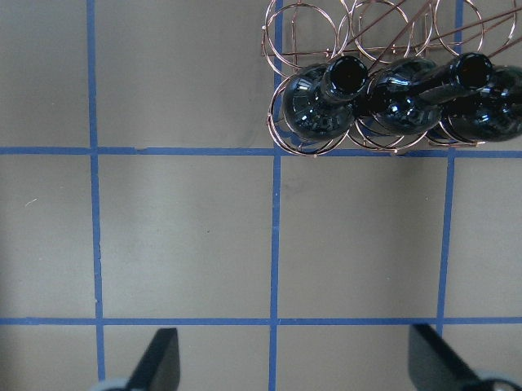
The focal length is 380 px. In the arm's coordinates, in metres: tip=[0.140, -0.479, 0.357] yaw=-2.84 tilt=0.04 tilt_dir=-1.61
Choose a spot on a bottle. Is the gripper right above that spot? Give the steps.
Bottle: pixel (321, 110)
Where the gripper would land: (269, 222)
Gap right in the image ≈ 0.040 m
Gap up in the image ≈ 0.119 m
Image right, in the arm's axes = (cos(yaw), sin(yaw)) = (cos(-2.84), sin(-2.84)) = (-0.955, -0.297)
Image up, in the arm's axes = (-sin(yaw), cos(yaw)) = (0.297, -0.955)
Move = gap right × image right + gap up × image up = 0.040 × (-0.955, -0.297) + 0.119 × (0.297, -0.955) = (-0.003, -0.126) m
Goal = tip + move = (0.140, -0.479) + (-0.003, -0.126) = (0.137, -0.605) m
Length of the move = √((-0.003)² + (-0.126)²) = 0.126 m
Lined up (within 0.02 m)? 0.126 ≥ 0.02, so no
